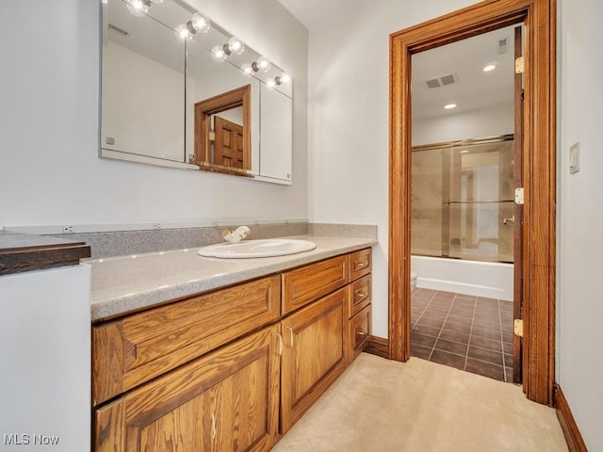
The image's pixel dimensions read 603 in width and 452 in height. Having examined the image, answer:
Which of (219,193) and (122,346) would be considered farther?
(219,193)

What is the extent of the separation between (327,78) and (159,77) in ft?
4.38

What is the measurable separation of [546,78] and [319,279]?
5.00 ft

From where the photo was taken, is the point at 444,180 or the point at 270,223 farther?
the point at 444,180

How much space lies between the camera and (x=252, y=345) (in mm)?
951

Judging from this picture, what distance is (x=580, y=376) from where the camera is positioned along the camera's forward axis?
42.2 inches

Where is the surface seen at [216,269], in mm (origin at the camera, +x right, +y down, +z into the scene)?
(-268, 137, 873)

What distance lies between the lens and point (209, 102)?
4.81 feet

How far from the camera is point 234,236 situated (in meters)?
1.46

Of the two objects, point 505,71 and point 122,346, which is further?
point 505,71

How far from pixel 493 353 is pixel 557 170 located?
50.8 inches

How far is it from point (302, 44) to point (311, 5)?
0.89 feet

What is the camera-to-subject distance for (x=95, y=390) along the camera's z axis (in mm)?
577

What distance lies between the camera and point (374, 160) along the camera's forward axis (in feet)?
6.40

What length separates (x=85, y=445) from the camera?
54cm

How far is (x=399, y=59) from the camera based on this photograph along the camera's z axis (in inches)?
72.0

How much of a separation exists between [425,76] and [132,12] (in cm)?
271

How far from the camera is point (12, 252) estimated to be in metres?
0.42

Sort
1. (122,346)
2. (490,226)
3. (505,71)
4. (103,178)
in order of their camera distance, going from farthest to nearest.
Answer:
(490,226) → (505,71) → (103,178) → (122,346)

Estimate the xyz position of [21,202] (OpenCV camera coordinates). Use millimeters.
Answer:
(-889, -73, 882)

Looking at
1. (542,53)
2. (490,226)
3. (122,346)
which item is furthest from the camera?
(490,226)

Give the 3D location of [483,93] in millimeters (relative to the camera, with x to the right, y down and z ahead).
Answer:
(2110, -1532, 3219)

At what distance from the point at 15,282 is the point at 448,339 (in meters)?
2.47
